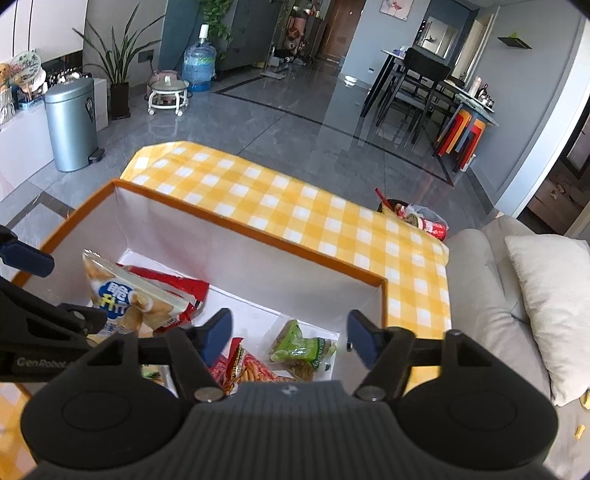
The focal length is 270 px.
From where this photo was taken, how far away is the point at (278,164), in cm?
138.2 centimetres
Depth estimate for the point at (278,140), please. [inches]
61.9 inches
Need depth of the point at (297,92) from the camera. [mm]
2455 millimetres
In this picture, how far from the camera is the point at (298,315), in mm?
310 millimetres
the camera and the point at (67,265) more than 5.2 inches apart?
yes
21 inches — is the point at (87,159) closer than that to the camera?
no
